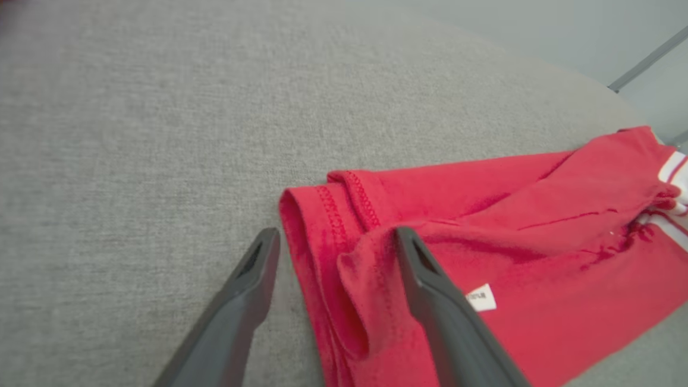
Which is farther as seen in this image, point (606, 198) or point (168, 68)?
point (606, 198)

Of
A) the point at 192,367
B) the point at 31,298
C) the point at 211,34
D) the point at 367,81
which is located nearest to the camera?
the point at 192,367

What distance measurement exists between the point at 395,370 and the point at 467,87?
233 mm

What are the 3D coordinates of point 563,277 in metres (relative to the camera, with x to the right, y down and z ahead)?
(0.131, 0.050, 0.167)

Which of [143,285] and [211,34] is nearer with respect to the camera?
[143,285]

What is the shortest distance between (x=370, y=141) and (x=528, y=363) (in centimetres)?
14.2

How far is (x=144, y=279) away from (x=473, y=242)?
0.444 feet

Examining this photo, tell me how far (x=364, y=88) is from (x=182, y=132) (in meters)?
0.117

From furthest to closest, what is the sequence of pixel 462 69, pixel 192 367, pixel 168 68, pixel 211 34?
pixel 462 69 > pixel 211 34 > pixel 168 68 > pixel 192 367

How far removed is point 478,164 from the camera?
18.4cm

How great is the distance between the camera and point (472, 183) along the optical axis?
0.172 meters

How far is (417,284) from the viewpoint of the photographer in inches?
3.14

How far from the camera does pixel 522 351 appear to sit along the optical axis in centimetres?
13.6

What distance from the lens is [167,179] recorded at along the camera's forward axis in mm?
122

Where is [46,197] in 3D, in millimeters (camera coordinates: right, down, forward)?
(-109, 1, 103)

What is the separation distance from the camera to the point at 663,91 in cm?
107.4

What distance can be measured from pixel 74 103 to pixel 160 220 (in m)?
0.070

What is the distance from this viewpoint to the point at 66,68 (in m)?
0.135

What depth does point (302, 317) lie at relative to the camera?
113 millimetres

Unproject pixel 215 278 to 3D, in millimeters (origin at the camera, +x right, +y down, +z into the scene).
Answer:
(-49, 32, 109)

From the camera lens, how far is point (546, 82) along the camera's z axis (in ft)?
1.121

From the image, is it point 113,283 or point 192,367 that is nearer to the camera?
point 192,367

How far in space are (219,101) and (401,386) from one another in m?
0.154
